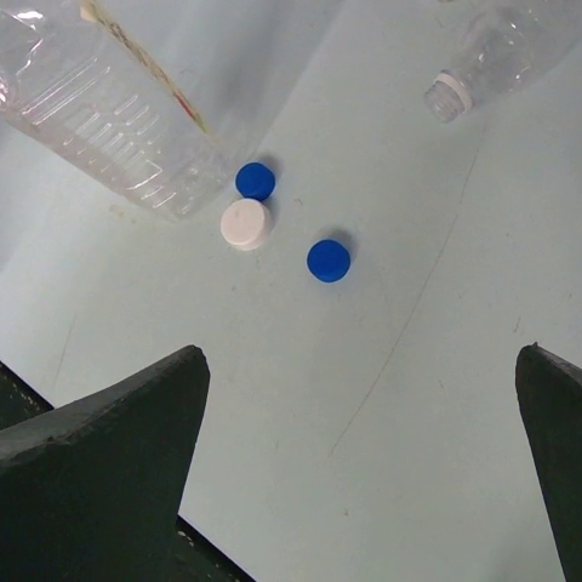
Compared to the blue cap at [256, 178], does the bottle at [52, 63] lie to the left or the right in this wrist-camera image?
left
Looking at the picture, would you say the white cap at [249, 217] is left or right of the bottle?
right
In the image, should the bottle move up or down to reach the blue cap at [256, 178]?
down
